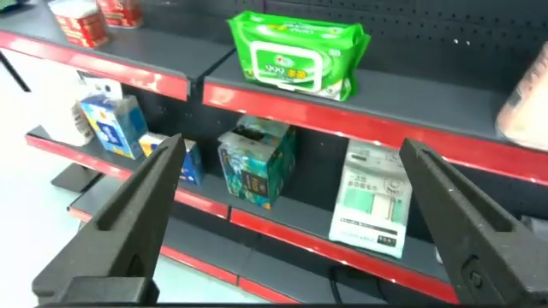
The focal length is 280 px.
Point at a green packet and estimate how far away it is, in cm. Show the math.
Pixel: (300, 54)
Edges: (237, 49), (357, 63)
Size in the image = √((357 - 237)² + (63 - 49)²) = 121 px
Physical size ≈ 17.7 cm
Depth = focal length · physical size / size in the image = 280 · 17.7 / 121 = 41.0 cm
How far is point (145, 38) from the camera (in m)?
0.59
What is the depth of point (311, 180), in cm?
79.7
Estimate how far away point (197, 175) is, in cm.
73.6
